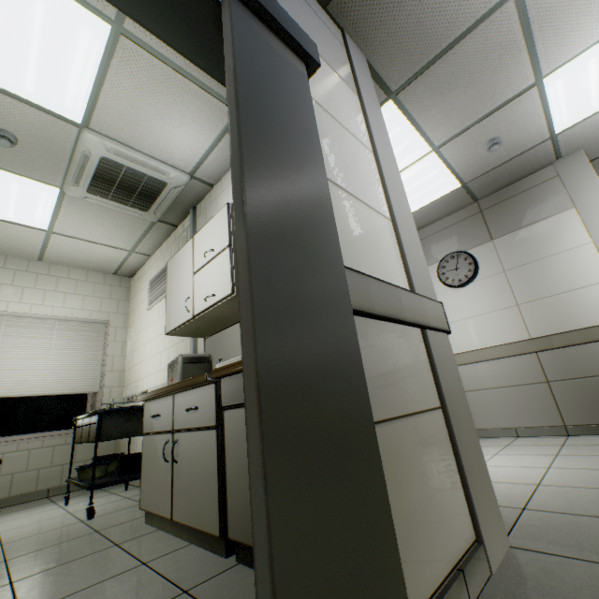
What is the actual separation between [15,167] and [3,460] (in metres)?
3.51

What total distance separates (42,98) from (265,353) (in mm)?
3208

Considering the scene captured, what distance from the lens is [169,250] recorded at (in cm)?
435

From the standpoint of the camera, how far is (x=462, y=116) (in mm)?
3098

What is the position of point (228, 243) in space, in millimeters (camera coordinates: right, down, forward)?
(-540, -425, 2287)

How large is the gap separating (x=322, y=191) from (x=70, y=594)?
2.14 meters

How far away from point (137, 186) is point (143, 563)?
3350 mm

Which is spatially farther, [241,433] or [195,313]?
[195,313]

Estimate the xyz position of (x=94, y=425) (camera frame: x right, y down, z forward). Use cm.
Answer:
(-202, 124, 295)

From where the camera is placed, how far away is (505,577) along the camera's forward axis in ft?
3.67

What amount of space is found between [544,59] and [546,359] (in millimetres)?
3192

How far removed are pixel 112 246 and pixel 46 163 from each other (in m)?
1.64

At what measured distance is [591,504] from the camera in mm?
1638

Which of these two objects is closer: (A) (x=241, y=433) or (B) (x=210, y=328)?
(A) (x=241, y=433)

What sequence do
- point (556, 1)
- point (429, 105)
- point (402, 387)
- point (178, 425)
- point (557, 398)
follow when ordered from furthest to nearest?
point (557, 398)
point (429, 105)
point (556, 1)
point (178, 425)
point (402, 387)

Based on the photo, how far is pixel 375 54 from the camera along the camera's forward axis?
244 cm

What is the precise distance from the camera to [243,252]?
29.0 inches

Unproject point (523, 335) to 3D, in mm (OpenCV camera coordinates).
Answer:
(2929, 471, 3914)

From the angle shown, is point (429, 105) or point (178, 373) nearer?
point (178, 373)

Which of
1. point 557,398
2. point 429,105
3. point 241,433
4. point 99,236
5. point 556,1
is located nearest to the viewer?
point 241,433

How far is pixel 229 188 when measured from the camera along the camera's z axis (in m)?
3.31

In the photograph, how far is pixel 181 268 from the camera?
9.46 ft

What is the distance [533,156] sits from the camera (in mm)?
3795
